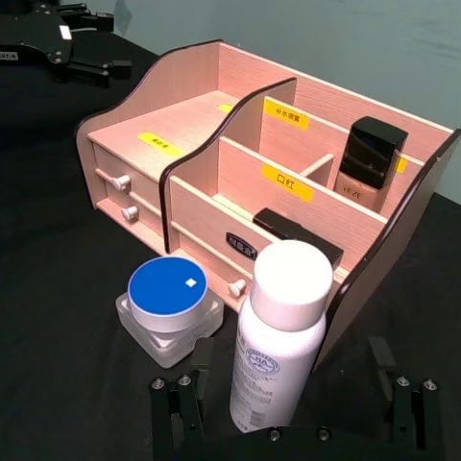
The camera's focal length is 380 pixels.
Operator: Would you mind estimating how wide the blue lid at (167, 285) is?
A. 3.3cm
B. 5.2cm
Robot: B.
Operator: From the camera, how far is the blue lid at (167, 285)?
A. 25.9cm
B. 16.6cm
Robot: A.
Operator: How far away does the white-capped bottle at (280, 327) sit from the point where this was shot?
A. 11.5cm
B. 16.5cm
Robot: B.
